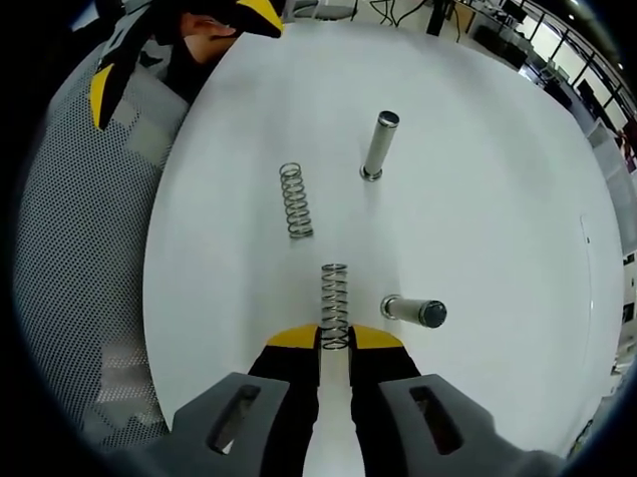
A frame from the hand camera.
What is the distance between the camera and point column 398, row 259 (centimeters)? Leave out the unit.

13.2

Is the distance from the camera to point column 483, row 252 smaller than the distance from the camera to the pin at column 415, row 309?

No.

depth from camera for point column 372, row 342
(in centimeters) Leave out the unit.

8.6

Which is nearer in depth, point column 256, row 83 or point column 292, row 223?

point column 292, row 223

Estimate the real-world distance between the pin at column 415, row 309 and point column 483, row 252. (in centimeters) Leave out the unit.

10.4

What distance is there between point column 372, row 342 and point column 398, row 259 (centimeters)? Leave out the unit.

6.3

What depth does the camera see point column 258, row 286 at (centimeters)? Leave out the unit.

13.0

